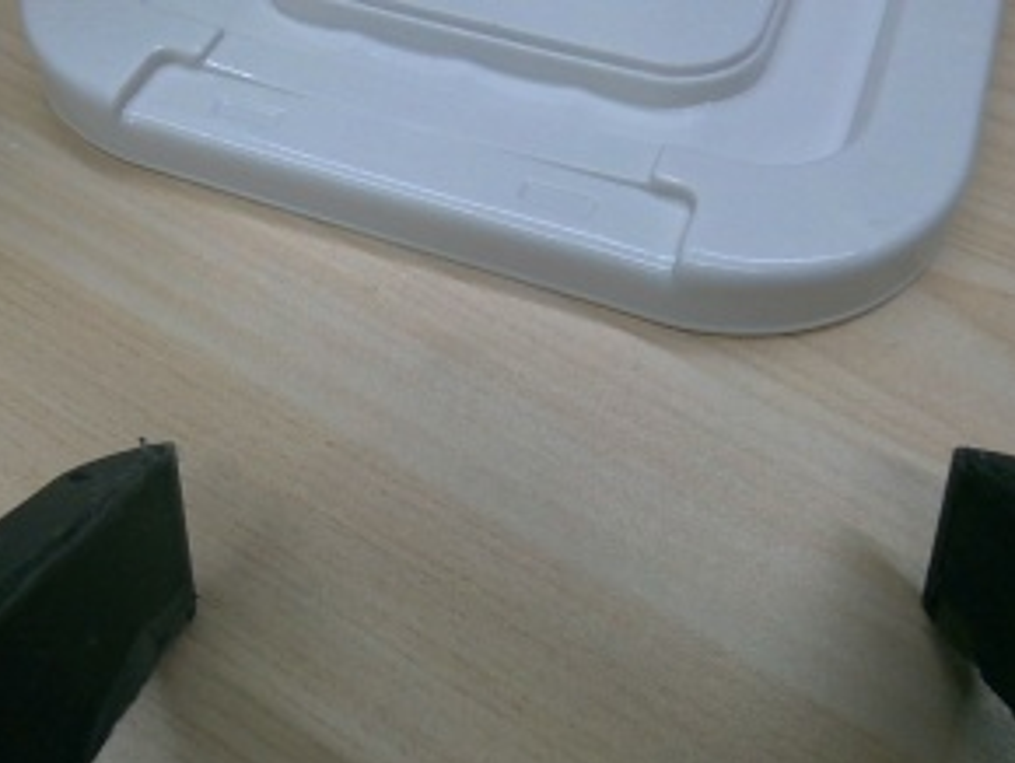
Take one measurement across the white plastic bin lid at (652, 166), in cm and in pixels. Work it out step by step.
True size ~ 13.1 cm
Edges: (152, 166), (971, 166)
Size in the image = 971 - 152 = 819 px
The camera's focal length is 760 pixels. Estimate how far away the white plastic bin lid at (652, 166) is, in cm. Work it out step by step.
Distance = focal length * true size / size in the image = 760 * 13.1 / 819 = 12.2 cm
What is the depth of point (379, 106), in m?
0.13
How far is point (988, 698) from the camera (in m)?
0.09
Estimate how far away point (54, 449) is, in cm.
10.7
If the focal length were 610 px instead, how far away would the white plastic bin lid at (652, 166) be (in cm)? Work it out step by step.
Distance = focal length * true size / size in the image = 610 * 13.1 / 819 = 9.8 cm
